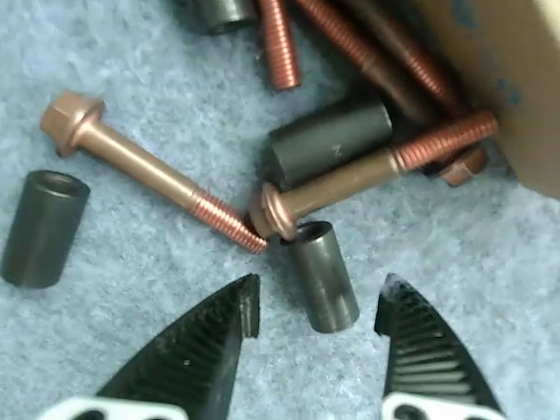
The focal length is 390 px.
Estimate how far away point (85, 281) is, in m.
0.139
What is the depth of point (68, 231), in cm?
12.3
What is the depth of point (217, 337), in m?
0.097
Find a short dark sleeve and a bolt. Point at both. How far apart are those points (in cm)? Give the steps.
Short dark sleeve: at (324, 276), depth ~ 12.3 cm
Bolt: at (150, 165), depth ~ 12.0 cm
Difference in the image plane ~ 6.3 cm
Depth difference = 12.3 - 12.0 = 0.3 cm
Total distance = sqrt(difference in the image plane**2 + depth difference**2) = sqrt(6.3**2 + 0.3**2) = 6.3 cm
